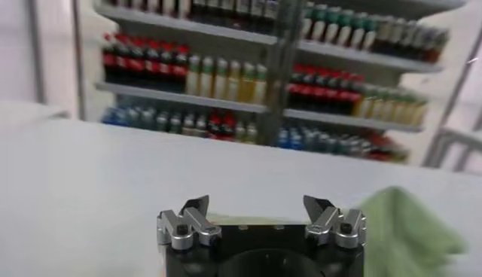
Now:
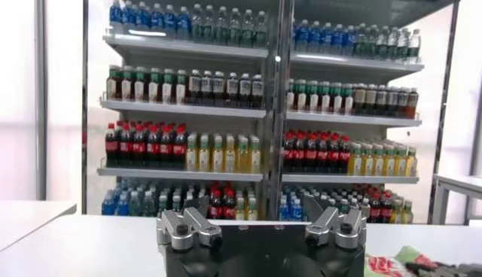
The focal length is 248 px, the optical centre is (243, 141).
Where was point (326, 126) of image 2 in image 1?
[339, 63]
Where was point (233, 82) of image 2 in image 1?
[244, 0]
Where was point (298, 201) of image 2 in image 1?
[298, 137]
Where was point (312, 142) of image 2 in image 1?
[322, 79]
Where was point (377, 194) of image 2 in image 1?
[379, 140]
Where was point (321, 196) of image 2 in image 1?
[321, 135]
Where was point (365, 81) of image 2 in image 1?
[395, 14]
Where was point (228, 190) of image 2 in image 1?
[228, 119]
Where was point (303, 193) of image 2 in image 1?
[303, 130]
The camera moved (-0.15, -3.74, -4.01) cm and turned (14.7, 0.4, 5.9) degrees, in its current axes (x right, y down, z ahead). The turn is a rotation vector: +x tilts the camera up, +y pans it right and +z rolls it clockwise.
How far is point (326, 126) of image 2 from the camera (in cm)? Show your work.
In image 1: (339, 63)
Lens distortion: small
Corrected for the turn = (339, 63) rotated by (-14.7, -0.4, -5.9) degrees = (327, 120)
Disparity in y = 120 - 126 = -6 px, too small to triangulate
Depth ~ 171.5 cm
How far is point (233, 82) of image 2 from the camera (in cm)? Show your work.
In image 1: (244, 0)
Lens distortion: small
Corrected for the turn = (244, 0) rotated by (-14.7, -0.4, -5.9) degrees = (232, 75)
Disparity in y = 75 - 82 = -7 px, too small to triangulate
Depth ~ 137.3 cm
